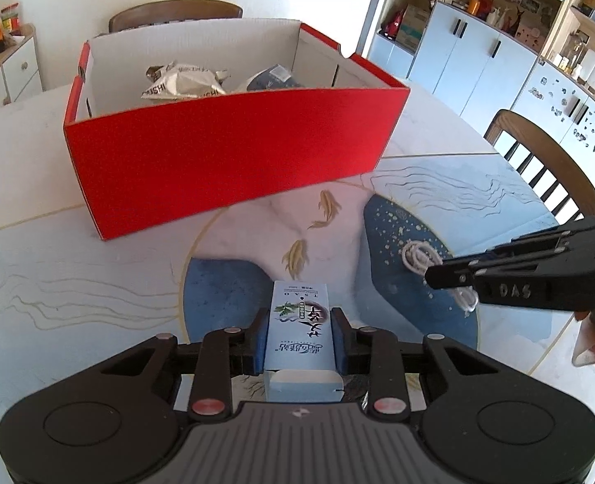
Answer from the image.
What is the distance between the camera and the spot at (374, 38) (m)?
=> 2.463 metres
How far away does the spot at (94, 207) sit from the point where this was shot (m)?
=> 0.183 metres
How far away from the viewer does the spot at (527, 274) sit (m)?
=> 0.119 metres
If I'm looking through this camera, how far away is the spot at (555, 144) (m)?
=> 0.580 metres
